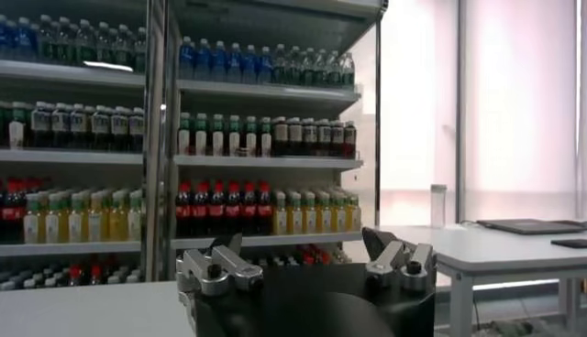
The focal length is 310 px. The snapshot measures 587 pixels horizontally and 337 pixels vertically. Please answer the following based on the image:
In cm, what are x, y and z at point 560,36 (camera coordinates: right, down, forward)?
(217.5, -112.1, 249.3)

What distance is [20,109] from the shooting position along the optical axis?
3.885 feet

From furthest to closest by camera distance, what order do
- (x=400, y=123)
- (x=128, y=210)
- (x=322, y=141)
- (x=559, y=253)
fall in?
(x=400, y=123) > (x=322, y=141) > (x=128, y=210) > (x=559, y=253)

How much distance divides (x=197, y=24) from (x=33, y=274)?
1.315 meters

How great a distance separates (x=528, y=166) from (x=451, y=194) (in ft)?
2.408

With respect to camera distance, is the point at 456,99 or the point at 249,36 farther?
the point at 456,99

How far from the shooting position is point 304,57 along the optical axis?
1.507m

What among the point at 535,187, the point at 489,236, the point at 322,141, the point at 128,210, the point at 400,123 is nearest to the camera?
the point at 489,236

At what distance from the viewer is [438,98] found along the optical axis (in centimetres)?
223.6

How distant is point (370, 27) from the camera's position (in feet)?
4.892

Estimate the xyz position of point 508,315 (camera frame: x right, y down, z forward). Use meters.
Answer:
(1.500, 1.019, 2.138)

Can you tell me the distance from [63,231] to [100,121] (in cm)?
46.0

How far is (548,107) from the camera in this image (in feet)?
8.059

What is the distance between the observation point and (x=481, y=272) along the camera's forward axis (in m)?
0.792

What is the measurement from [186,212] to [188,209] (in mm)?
17

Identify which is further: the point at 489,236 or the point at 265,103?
the point at 265,103

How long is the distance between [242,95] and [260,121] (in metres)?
0.164

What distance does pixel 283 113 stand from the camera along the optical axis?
67.29 inches

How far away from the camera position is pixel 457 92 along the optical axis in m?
2.272

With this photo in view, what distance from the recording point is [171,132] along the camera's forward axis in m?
1.305

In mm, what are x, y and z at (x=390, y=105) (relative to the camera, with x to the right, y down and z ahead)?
(654, -465, 2132)

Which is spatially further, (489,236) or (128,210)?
(128,210)

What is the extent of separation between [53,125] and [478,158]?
2.601 m
